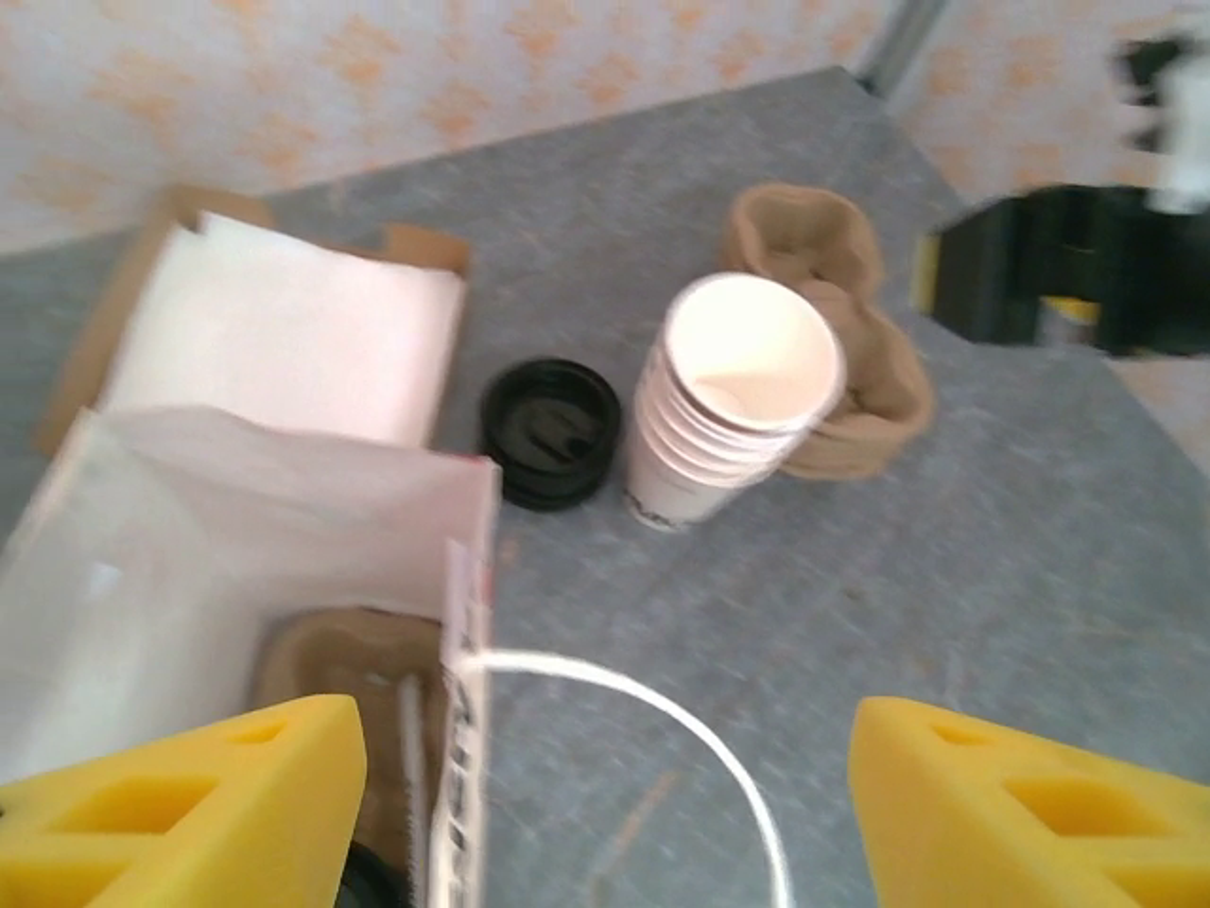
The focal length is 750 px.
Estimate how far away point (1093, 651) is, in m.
0.526
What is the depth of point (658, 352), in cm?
36.8
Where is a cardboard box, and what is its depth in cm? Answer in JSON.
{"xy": [409, 244], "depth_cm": 52.6}
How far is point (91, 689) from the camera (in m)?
0.234
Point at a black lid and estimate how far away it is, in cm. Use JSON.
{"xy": [549, 415], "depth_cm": 48.3}
